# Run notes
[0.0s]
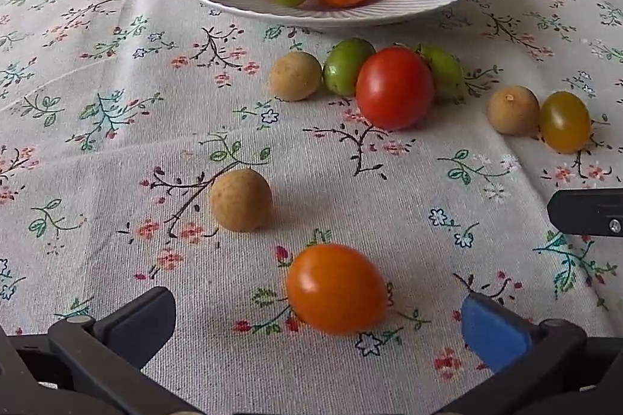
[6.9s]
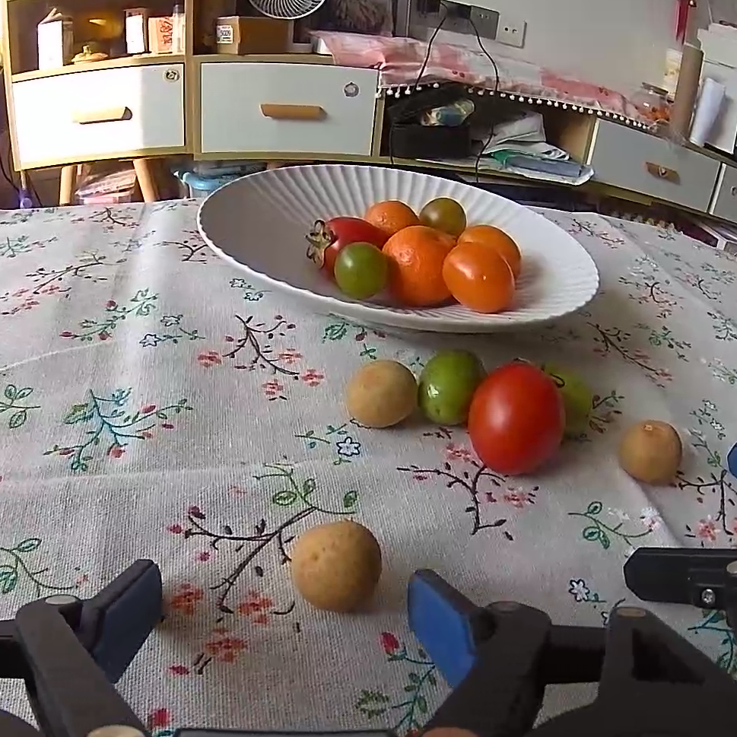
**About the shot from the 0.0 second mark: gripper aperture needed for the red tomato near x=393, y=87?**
39 mm

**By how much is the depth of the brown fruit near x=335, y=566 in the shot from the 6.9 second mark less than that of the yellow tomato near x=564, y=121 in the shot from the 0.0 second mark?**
52 mm

